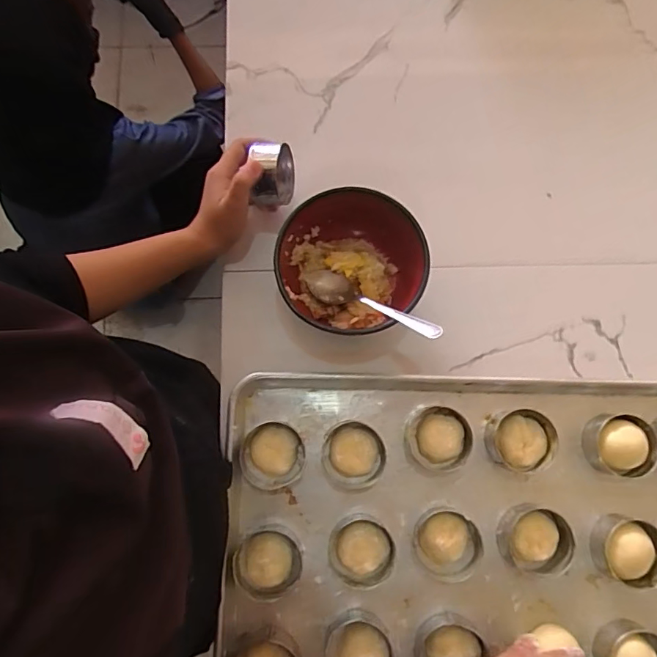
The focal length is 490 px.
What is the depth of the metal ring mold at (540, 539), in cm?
47.6
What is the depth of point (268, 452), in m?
0.479
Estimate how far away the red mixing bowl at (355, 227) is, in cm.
50.0
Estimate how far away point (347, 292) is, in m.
0.470
